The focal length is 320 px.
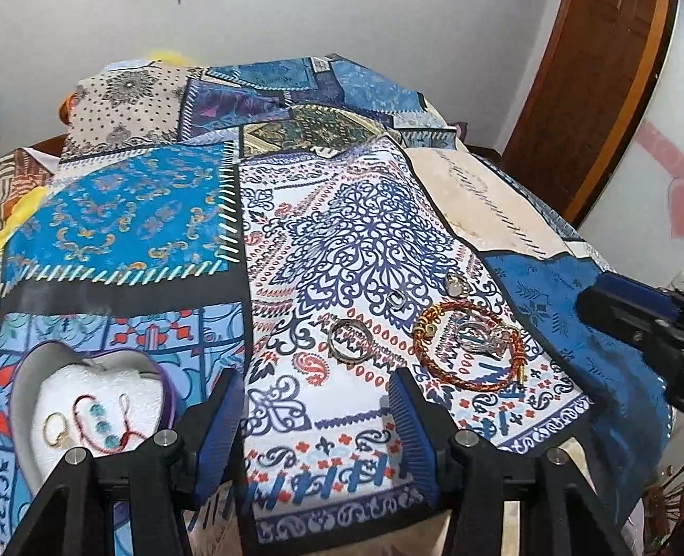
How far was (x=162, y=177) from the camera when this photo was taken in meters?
0.273

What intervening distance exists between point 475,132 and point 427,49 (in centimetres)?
73.9

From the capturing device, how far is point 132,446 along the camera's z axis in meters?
0.105

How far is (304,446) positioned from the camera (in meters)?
0.111

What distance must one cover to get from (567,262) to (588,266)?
0.055m

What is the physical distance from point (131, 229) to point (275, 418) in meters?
0.199

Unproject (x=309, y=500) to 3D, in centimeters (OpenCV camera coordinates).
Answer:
(-1.0, 7.7, 9.3)

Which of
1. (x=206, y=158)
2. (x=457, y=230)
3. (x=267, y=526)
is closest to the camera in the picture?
(x=267, y=526)

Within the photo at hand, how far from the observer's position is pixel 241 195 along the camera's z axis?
0.857ft

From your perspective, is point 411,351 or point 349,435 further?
point 411,351

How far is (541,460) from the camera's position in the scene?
0.204 ft

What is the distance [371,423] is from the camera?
122 millimetres

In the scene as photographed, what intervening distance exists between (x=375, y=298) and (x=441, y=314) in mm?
38

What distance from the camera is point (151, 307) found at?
18.4 centimetres

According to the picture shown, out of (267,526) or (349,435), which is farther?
(349,435)

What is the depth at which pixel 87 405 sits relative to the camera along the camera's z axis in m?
0.112

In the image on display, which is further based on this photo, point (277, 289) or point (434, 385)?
point (277, 289)

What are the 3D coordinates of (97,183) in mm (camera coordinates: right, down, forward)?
(-232, -96, 236)

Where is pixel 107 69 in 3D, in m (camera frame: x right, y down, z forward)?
(-0.480, -0.457, 0.439)

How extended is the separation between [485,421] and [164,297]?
20.1 cm

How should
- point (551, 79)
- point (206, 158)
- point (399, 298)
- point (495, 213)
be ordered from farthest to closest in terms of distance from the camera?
point (551, 79) → point (206, 158) → point (495, 213) → point (399, 298)

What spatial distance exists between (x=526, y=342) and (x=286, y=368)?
0.134 m

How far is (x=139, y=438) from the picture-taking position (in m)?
0.108
